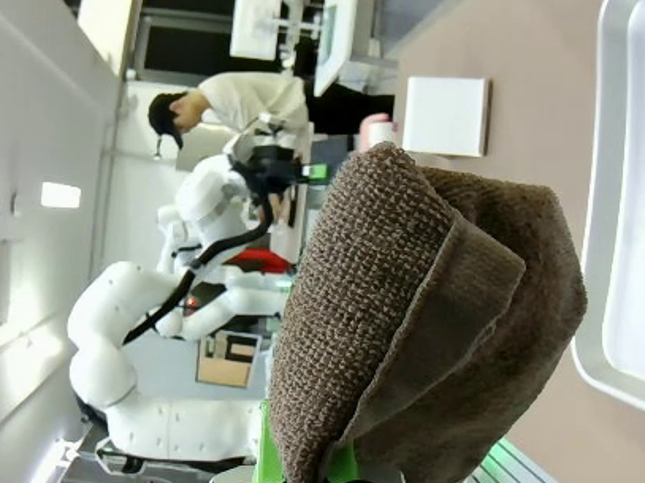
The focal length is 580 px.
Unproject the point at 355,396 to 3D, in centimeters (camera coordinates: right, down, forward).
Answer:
(0.7, 3.0, 10.8)

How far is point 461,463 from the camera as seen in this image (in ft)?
0.493

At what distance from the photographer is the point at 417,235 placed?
10.6 centimetres

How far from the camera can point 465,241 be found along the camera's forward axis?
0.109 m

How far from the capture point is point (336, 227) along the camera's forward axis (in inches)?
4.33

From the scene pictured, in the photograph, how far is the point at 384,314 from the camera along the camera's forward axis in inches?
4.18

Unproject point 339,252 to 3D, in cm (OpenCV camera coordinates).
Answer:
(0.3, 0.2, 10.9)

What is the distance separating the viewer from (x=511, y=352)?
0.137 metres

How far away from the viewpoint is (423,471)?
143 millimetres

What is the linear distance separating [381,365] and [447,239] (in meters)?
0.026

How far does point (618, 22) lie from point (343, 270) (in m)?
0.460

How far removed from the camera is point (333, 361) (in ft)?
0.356

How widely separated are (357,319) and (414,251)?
0.016 metres

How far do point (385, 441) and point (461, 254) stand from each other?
5.1 centimetres

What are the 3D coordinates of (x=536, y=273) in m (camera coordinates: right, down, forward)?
(0.051, 0.007, 0.131)

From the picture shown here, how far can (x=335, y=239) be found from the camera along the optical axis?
11.0 cm
